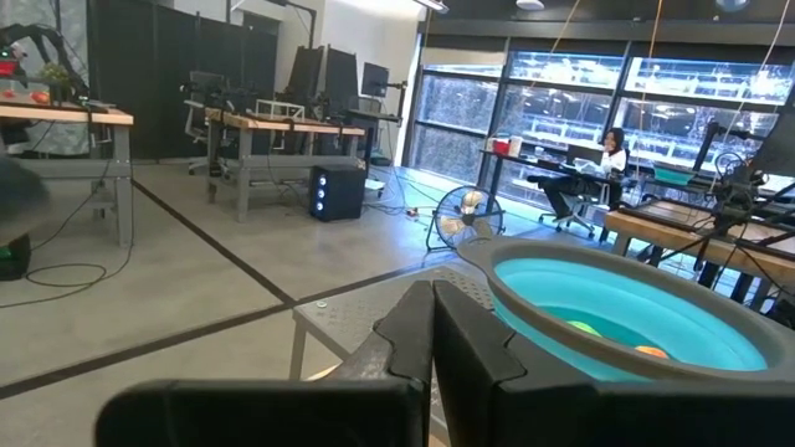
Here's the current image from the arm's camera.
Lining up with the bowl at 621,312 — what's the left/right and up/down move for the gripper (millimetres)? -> right by 191 and down by 142
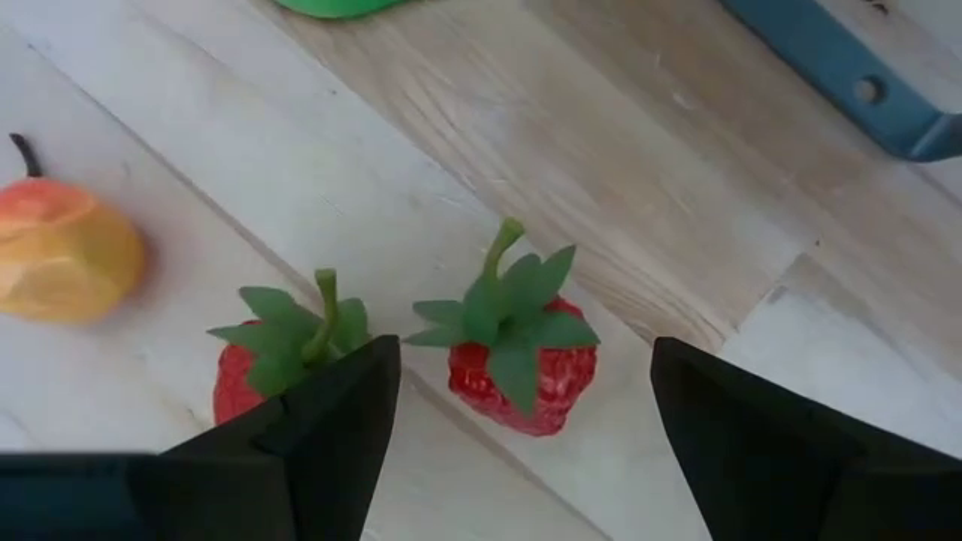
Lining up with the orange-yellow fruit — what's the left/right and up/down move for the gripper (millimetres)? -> left by 96 and up by 24
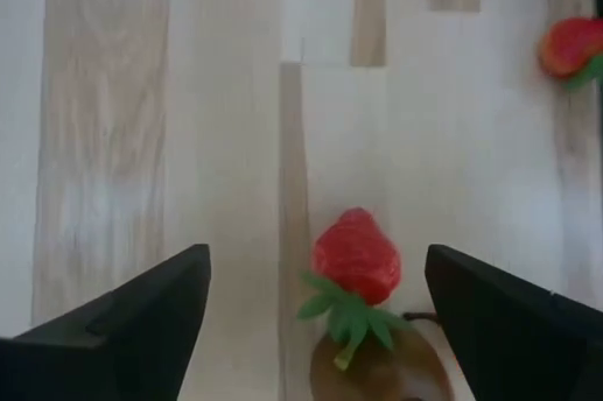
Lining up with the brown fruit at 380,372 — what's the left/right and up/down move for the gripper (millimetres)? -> right by 18 and down by 38
